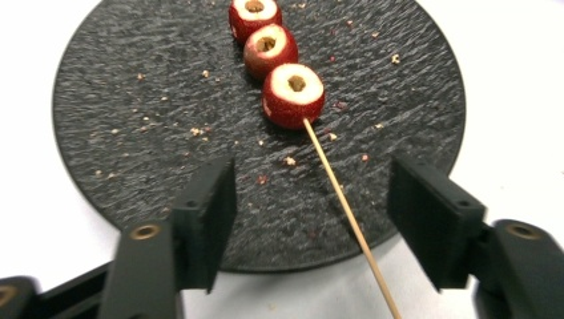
Ignore everything else; how wide is the red cored fruit at 293,89?
=> 0.029 m
What distance separates the thin wooden skewer at 361,239 from the camera?
=> 0.113 m
Work out how far the black plate at 136,96 is from the camera's viewpoint.
=> 0.149 m
